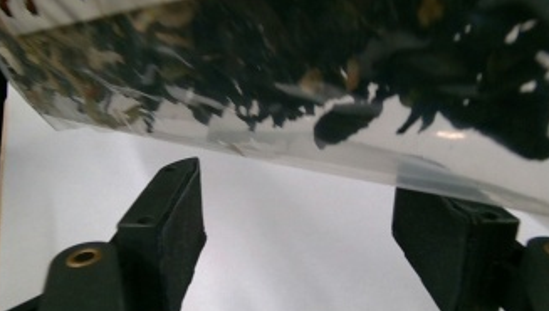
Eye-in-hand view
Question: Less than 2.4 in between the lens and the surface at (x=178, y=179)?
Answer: No.

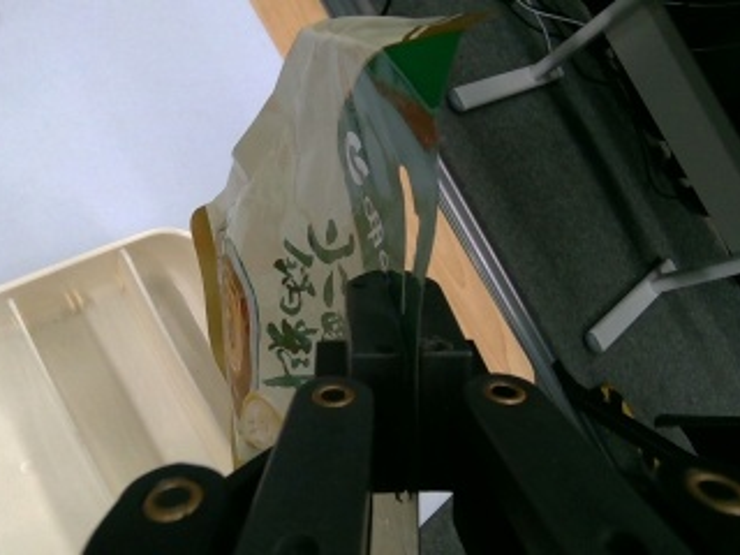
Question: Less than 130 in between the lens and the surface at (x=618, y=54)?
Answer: Yes.

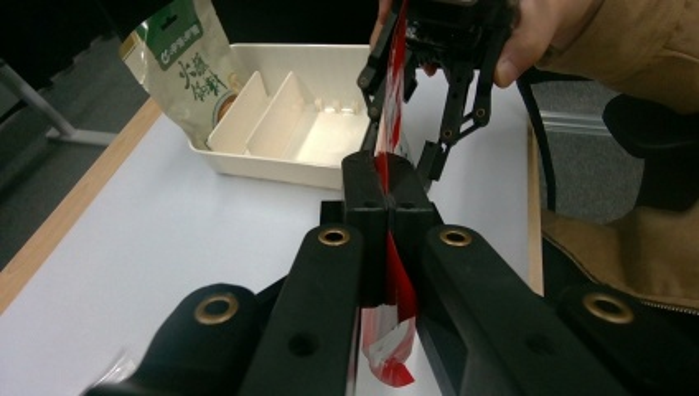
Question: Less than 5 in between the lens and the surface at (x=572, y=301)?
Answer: Yes.

